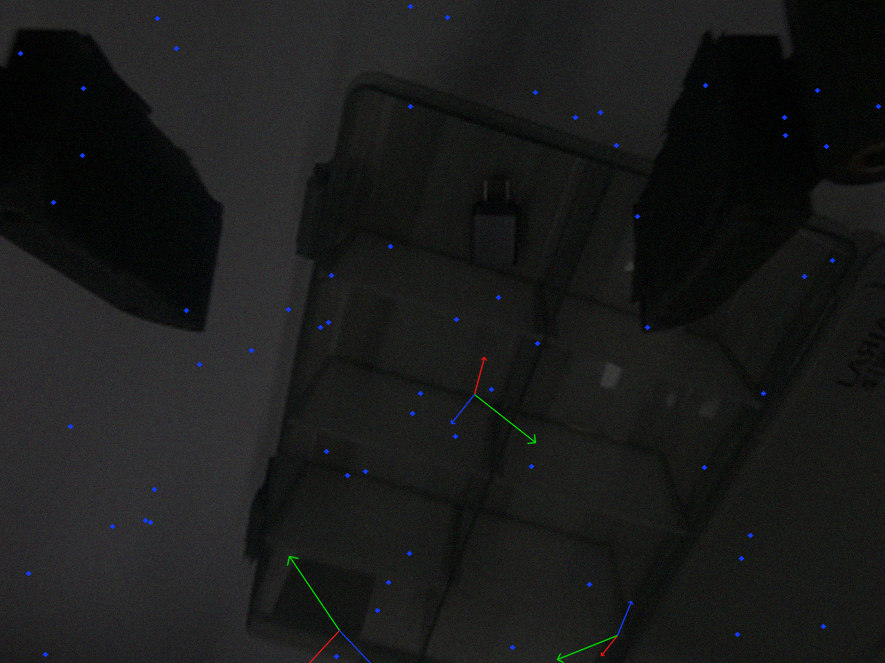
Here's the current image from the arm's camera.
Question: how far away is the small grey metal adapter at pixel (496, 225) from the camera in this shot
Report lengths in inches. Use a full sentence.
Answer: From the viewpoint of this photo, the small grey metal adapter at pixel (496, 225) is 7.3 in away.

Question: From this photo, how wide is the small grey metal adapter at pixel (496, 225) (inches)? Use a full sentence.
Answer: Measured across, the small grey metal adapter at pixel (496, 225) comes to 0.6 in.

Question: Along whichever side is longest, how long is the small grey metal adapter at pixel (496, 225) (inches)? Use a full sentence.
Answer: A ruler laid along the small grey metal adapter at pixel (496, 225) would read about 1.1 in.

